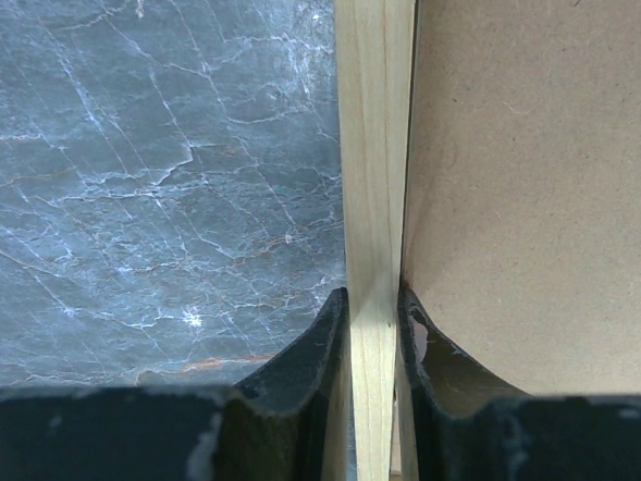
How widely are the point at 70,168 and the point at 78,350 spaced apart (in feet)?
0.326

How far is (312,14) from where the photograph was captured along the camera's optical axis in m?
0.103

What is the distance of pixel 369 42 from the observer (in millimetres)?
98

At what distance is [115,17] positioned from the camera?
0.367 ft

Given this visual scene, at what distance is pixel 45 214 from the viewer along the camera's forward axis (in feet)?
0.518

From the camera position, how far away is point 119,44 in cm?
11.6

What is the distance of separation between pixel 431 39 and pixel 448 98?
0.014m

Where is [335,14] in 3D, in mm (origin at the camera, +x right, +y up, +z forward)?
(3, 46, 97)

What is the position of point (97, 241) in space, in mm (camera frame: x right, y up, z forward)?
(-72, 0, 163)

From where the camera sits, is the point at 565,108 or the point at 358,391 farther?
the point at 358,391

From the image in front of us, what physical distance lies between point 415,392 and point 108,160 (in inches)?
4.33

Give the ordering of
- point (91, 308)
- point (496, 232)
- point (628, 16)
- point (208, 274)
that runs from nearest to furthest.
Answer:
point (628, 16), point (496, 232), point (208, 274), point (91, 308)

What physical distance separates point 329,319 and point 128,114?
0.243 feet

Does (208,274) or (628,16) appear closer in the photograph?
(628,16)

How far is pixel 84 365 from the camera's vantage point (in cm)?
21.7

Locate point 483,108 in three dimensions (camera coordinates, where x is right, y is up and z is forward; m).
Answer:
(0.037, 0.030, 0.102)

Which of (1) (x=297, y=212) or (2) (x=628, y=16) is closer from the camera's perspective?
(2) (x=628, y=16)

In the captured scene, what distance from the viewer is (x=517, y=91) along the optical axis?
0.098 m

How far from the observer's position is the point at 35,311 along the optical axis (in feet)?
0.639

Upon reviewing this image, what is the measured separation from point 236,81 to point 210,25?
0.013 m

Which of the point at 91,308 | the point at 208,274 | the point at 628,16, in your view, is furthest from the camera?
the point at 91,308

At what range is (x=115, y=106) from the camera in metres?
0.127

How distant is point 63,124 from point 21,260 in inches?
2.60
